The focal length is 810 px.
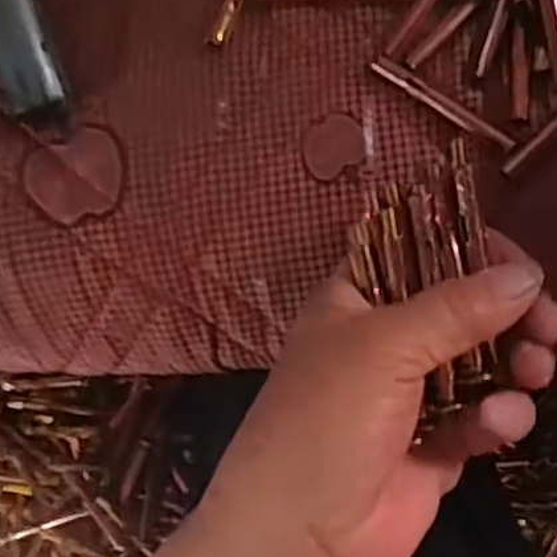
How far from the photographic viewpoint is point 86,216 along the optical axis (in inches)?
11.63

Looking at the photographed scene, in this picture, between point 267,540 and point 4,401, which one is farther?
point 4,401

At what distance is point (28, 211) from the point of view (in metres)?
0.299

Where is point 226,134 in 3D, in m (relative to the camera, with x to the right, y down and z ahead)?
(-0.019, -0.052, 0.292)

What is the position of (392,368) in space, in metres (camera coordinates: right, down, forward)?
(0.031, 0.024, 0.217)

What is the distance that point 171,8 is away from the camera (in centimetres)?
30.2

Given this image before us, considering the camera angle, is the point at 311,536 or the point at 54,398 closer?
the point at 311,536

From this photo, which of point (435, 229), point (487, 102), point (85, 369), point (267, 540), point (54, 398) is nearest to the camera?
point (267, 540)

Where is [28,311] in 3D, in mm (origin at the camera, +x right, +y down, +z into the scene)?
(-92, 12, 308)

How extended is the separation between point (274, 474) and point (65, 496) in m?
0.346

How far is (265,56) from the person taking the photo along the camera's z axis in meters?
0.296

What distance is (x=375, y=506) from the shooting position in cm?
22.0

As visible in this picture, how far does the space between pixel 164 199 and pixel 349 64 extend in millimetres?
83

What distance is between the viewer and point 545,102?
0.278 m

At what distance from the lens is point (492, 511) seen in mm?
379

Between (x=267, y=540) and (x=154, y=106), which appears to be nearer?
(x=267, y=540)

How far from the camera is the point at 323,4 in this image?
296mm

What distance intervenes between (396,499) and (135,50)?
0.184m

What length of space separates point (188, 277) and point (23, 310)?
64 millimetres

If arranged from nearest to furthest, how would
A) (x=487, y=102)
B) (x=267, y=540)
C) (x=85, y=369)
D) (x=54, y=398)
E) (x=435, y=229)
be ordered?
(x=267, y=540), (x=435, y=229), (x=487, y=102), (x=85, y=369), (x=54, y=398)

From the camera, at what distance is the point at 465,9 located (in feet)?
0.938

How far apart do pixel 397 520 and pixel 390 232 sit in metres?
0.084

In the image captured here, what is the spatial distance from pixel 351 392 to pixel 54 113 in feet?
0.535
